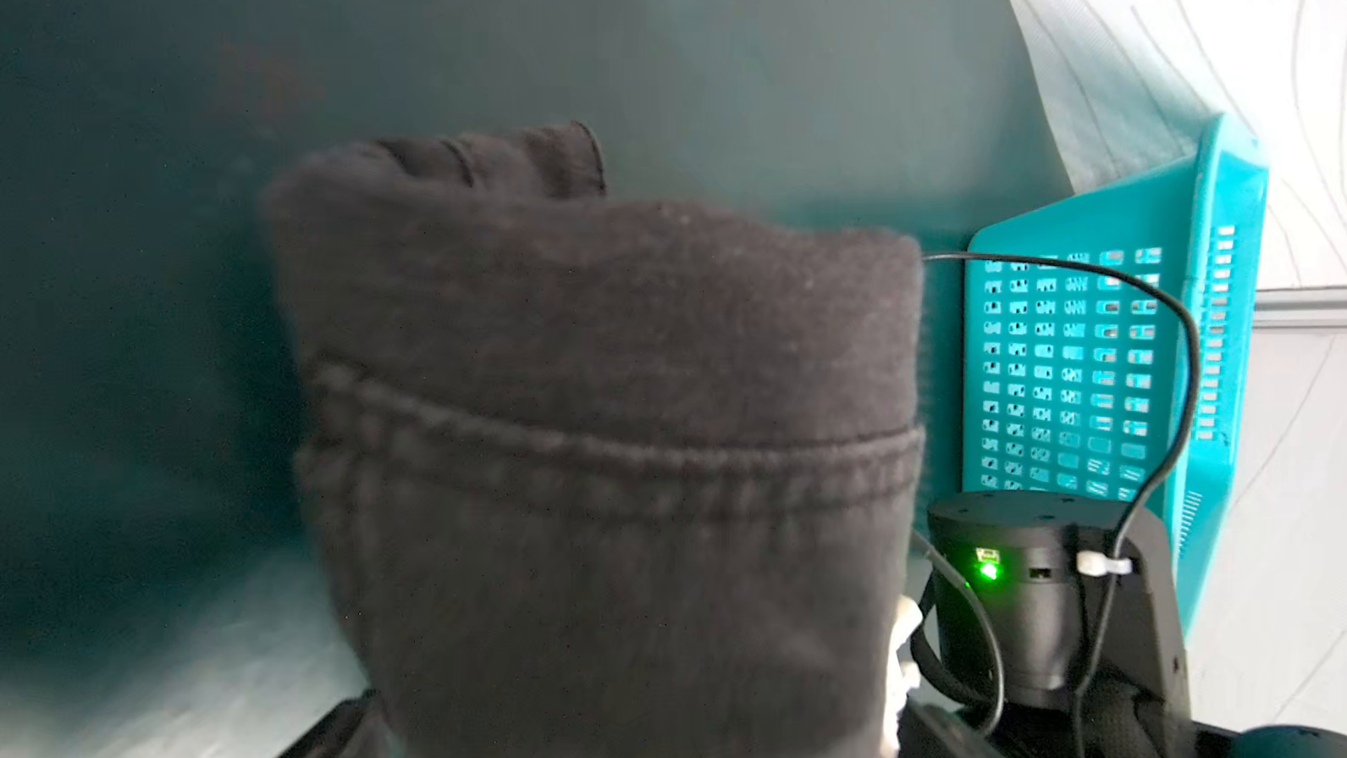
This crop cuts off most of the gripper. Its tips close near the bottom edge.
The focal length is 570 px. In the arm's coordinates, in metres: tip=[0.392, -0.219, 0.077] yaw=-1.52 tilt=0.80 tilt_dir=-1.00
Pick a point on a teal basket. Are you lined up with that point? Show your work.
Teal basket: at (1068, 363)
Where the gripper would land if lowered straight down: (468, 609)
Offset right in the picture ≈ 0.294 m
Offset up in the picture ≈ 0.058 m
Picture right, in the arm's axes = (cos(yaw), sin(yaw)) = (cos(-1.52), sin(-1.52)) = (0.051, -0.999)
Picture up, in the arm's axes = (-sin(yaw), cos(yaw)) = (0.999, 0.051)
Move = offset right · picture right + offset up · picture up = 0.294 · (0.051, -0.999) + 0.058 · (0.999, 0.051) = (0.073, -0.291) m
Goal = tip + move = (0.392, -0.219) + (0.073, -0.291) = (0.465, -0.510) m
Distance to move = √(0.073² + (-0.291)²) = 0.300 m
Lined up (within 0.02 m)? 0.300 ≥ 0.02, so no
